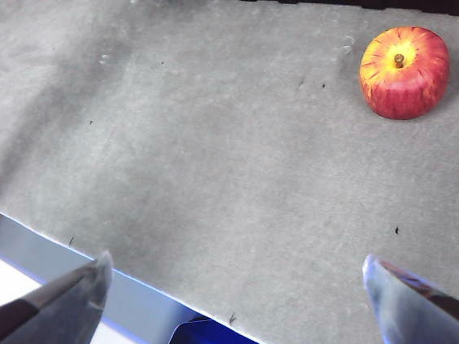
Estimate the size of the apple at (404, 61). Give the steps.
Physical size ≈ 7.5 cm
Edge pixels: (404, 26), (404, 119)
Size in pixels = 119 - 26 = 93 px
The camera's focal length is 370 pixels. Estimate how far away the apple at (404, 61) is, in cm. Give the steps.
Distance = focal length × physical size / size in pixels = 370 × 7.5 / 93 = 29.8 cm
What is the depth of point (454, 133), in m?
0.319
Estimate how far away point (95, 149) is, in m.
0.461
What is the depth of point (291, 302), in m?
0.319
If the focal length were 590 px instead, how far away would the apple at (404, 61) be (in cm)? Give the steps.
Distance = focal length × physical size / size in pixels = 590 × 7.5 / 93 = 47.6 cm
